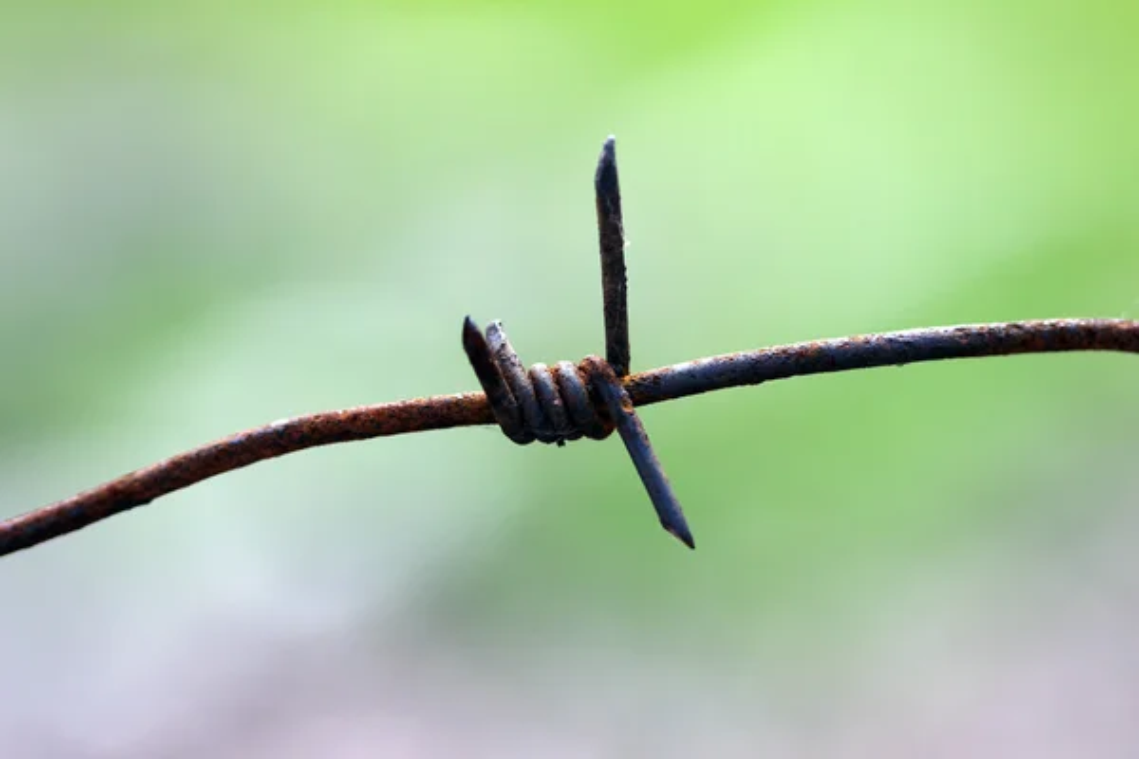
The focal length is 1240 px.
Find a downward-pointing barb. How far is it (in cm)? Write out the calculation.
Position in the image: (640, 448)
Edges: (593, 357), (690, 547)
Size in the image = √((690 − 593)² + (547 − 357)²) = 213 px
Physical size ≈ 1.4 cm
Distance from the camera = focal length × physical size ÷ size in the image = 1240 × 1.4 ÷ 213 = 8.2 cm
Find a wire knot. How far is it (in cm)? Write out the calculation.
Position in the image: (536, 391)
Edges: (464, 346), (608, 435)
Size in the image = √((608 − 464)² + (435 − 346)²) = 169 px
Physical size ≈ 1.1 cm
Distance from the camera = focal length × physical size ÷ size in the image = 1240 × 1.1 ÷ 169 = 8.1 cm
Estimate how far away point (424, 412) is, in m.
0.083
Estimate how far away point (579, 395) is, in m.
0.084
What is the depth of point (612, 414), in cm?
8.5
